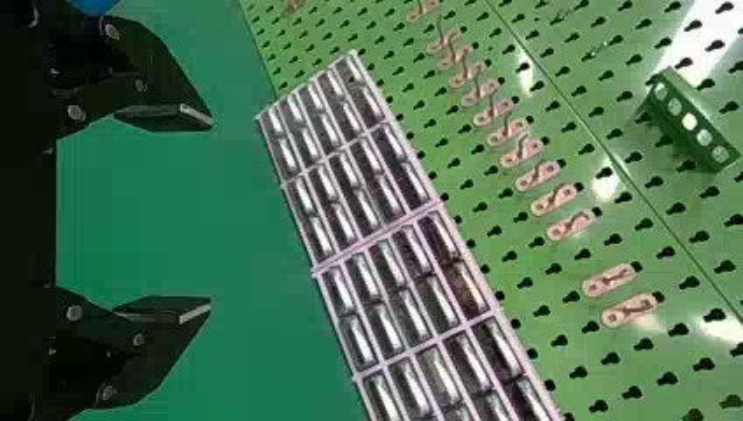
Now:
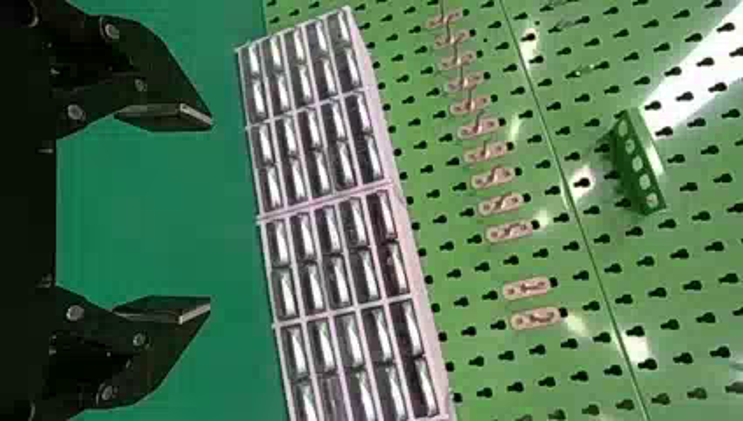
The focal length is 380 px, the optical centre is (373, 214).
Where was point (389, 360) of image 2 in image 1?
[488, 388]
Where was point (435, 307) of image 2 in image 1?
[515, 323]
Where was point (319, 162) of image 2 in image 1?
[362, 199]
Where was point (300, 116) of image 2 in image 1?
[332, 161]
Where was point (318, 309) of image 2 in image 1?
[396, 350]
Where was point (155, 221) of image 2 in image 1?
[220, 289]
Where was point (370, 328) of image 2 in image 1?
[458, 358]
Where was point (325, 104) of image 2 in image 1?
[353, 144]
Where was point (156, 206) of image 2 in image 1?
[218, 274]
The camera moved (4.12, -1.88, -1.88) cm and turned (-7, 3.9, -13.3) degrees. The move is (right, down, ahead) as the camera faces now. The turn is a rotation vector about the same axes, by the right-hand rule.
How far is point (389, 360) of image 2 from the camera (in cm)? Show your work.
Same point in image 1: (488, 388)
Lens distortion: small
Corrected for the turn = (488, 388) rotated by (7, -3.9, 13.3) degrees = (421, 350)
Shift in x = 421 - 389 = 32 px
Pixels from centre = 421 - 373 = 48 px
Depth = (focal length × move right - pixels from centre × move ahead) / shift = (380 × 4.12 - 48 × (-1.88)) / 32 = (1565.6 - (-90.24)) / 32 = 1655.84 / 32 = 51.7 cm
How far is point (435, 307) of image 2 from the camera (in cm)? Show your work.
Same point in image 1: (515, 323)
Lens distortion: small
Corrected for the turn = (515, 323) rotated by (7, -3.9, 13.3) degrees = (461, 298)
Shift in x = 461 - 435 = 26 px
Pixels from centre = 461 - 373 = 88 px
Depth = (focal length × move right - pixels from centre × move ahead) / shift = (380 × 4.12 - 88 × (-1.88)) / 26 = (1565.6 - (-165.44)) / 26 = 1731.04 / 26 = 66.6 cm
